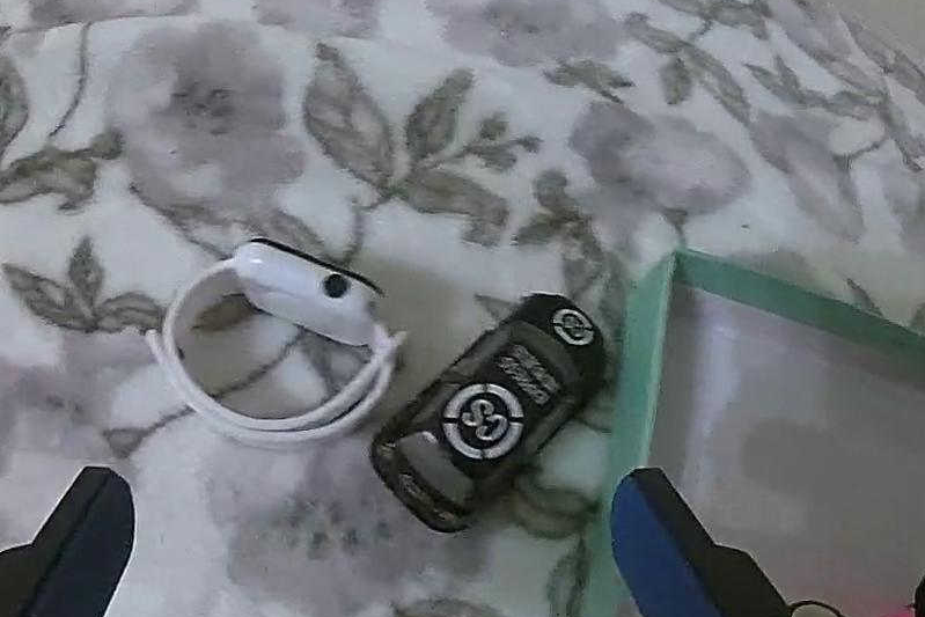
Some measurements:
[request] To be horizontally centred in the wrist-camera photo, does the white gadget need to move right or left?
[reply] Right
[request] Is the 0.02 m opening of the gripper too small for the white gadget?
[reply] Yes
